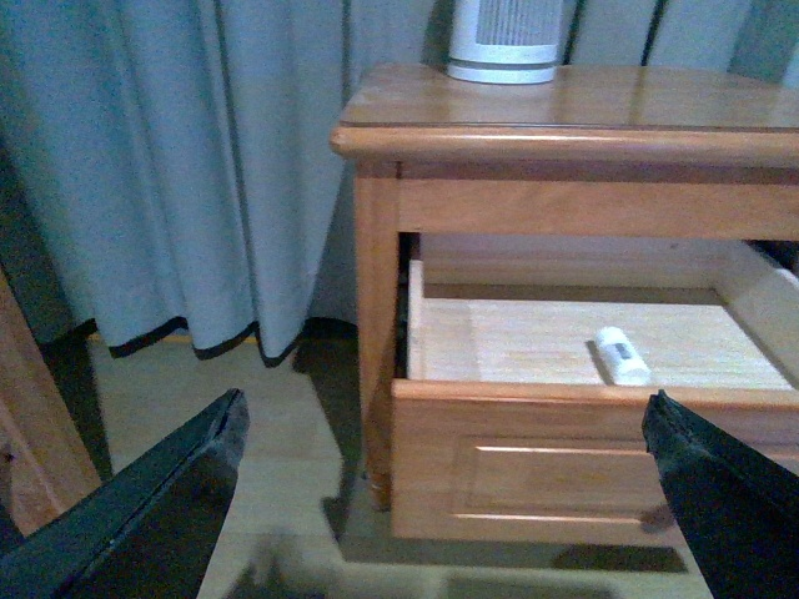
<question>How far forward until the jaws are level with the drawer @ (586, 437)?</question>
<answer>About 14.6 cm.</answer>
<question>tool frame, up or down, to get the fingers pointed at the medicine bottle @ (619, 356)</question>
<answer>The gripper should go down.</answer>
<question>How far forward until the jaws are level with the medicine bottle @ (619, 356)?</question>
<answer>About 25.7 cm.</answer>
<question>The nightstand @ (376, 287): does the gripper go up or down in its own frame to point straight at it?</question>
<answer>Shift down.</answer>
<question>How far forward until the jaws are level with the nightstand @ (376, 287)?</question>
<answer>About 29.1 cm.</answer>
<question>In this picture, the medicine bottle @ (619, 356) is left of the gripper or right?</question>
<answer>I'd say right.</answer>
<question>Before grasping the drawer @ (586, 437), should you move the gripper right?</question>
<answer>yes</answer>
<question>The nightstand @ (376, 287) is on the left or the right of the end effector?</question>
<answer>Looks like left.</answer>
